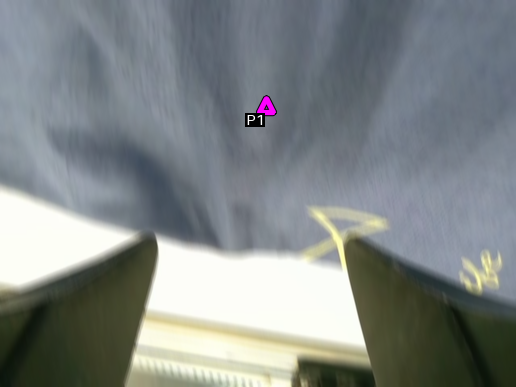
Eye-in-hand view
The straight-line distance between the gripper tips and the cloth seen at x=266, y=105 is 2.7 inches.
